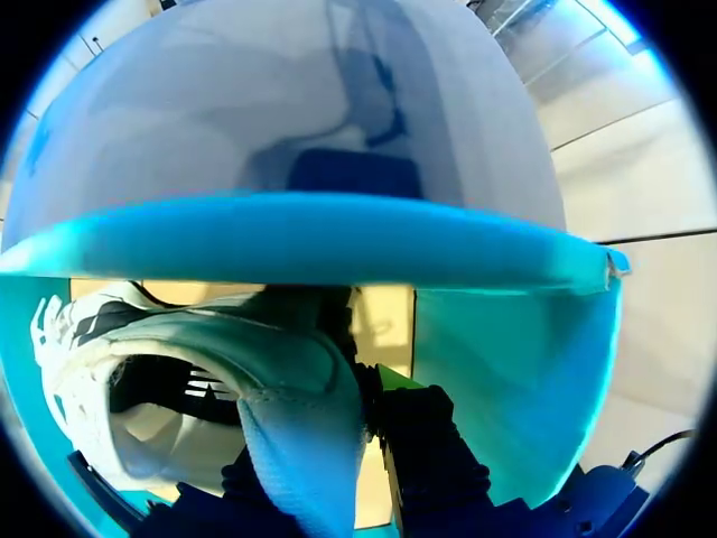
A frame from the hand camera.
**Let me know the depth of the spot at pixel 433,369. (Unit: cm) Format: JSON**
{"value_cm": 13.1}

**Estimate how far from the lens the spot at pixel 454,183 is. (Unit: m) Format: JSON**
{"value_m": 0.182}

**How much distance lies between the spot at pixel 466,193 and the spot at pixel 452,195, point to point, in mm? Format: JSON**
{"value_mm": 17}

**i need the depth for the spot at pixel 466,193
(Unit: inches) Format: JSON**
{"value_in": 7.2}

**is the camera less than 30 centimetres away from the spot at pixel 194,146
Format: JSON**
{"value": true}

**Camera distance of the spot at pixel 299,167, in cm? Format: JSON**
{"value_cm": 16.0}

